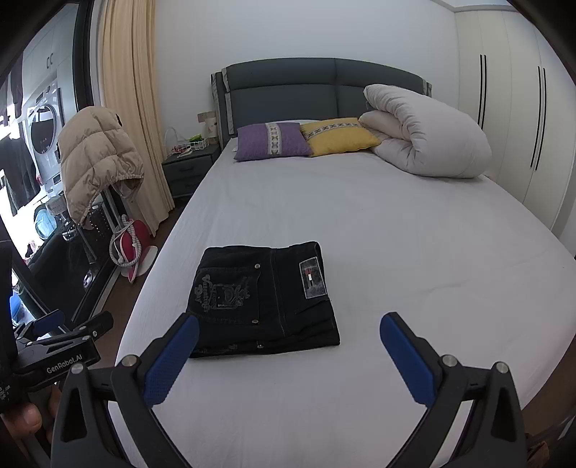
In this photo, of the surface at column 347, row 135 and the surface at column 360, row 103, the more distant one is the surface at column 360, row 103.
Between the surface at column 325, row 413 and the surface at column 221, row 130, the greater distance from the camera belongs to the surface at column 221, row 130.
The z-distance from the camera to the surface at column 178, row 111 is six feet.
Looking at the surface at column 172, row 131 and the surface at column 227, row 85, what sits nearer the lens is the surface at column 227, row 85.
